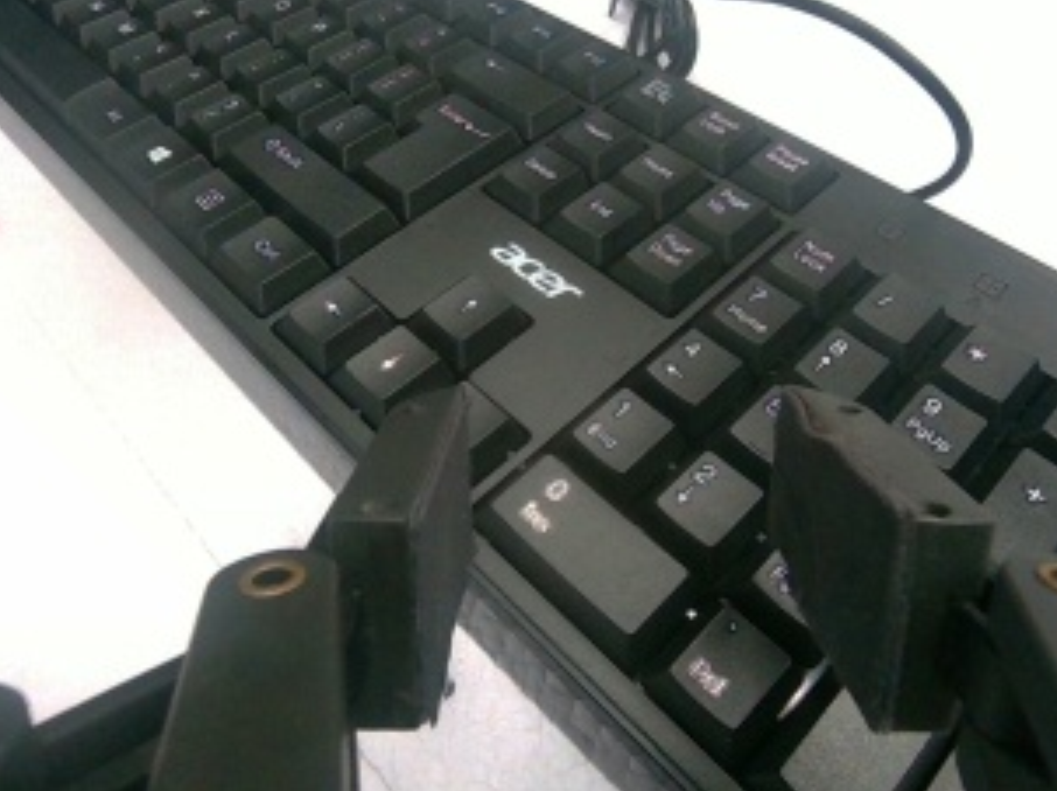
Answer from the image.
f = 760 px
Query: For a two-finger grasp, how wide is the key at column 614, row 582, in inches? Leave out the unit.
Result: 0.7
Query: wondering how long the key at column 614, row 582 is
In inches, please. Leave out the unit.
Result: 1.3
Query: Quick one: depth of the black keyboard, in inches? Leave out the unit.
Result: 6.8
